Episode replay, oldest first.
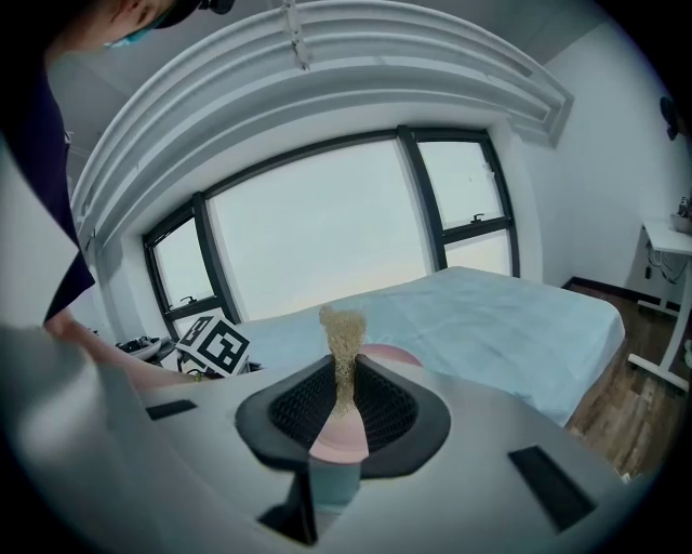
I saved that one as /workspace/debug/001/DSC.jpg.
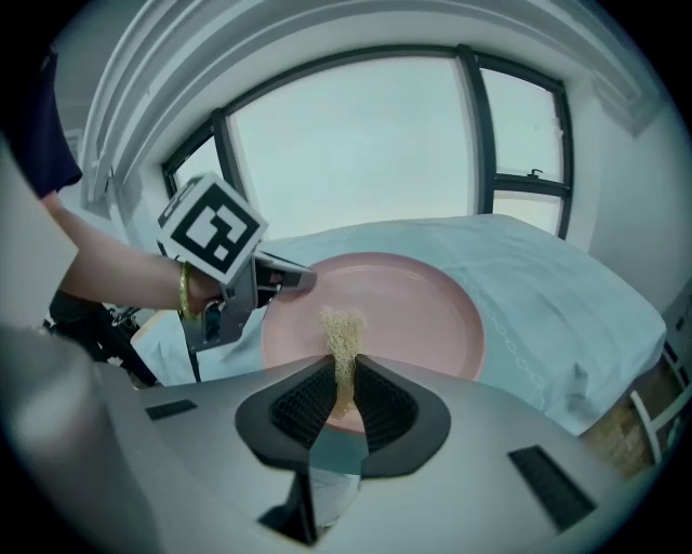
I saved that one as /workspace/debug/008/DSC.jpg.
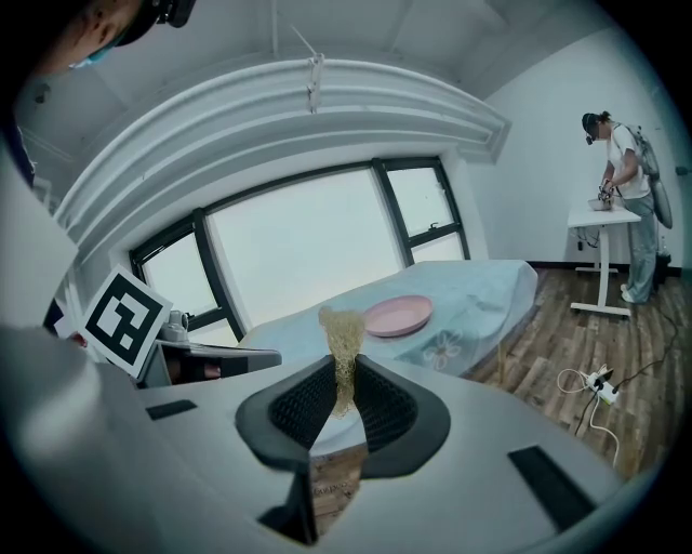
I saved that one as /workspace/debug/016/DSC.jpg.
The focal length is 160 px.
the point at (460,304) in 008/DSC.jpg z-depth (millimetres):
182
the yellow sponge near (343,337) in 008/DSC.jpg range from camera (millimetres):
111
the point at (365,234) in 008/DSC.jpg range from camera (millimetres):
612
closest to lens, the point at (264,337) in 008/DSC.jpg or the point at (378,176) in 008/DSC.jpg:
point at (264,337) in 008/DSC.jpg
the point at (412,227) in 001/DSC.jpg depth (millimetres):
1168
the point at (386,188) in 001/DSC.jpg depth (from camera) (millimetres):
1112
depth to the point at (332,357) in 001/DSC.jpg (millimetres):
102
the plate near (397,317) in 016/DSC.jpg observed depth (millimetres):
542
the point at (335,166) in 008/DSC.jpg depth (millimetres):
923
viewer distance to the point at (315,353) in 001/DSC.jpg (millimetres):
435
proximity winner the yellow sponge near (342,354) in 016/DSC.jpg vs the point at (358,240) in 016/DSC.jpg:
yellow sponge near (342,354) in 016/DSC.jpg
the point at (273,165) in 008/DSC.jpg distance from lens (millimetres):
954
